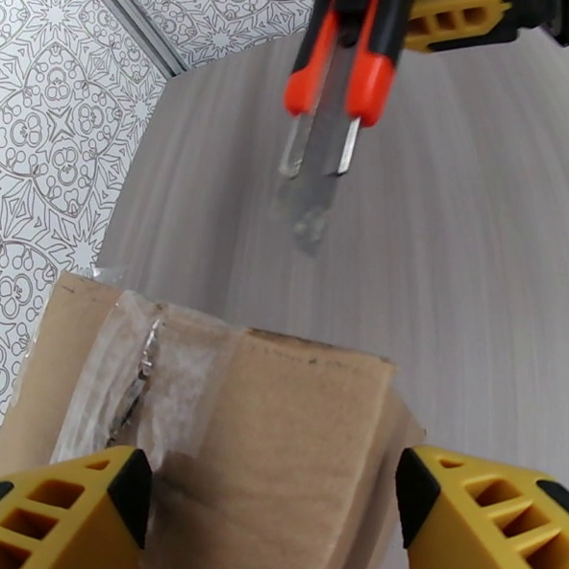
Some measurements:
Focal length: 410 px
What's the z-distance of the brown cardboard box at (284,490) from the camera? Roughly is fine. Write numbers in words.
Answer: eight centimetres
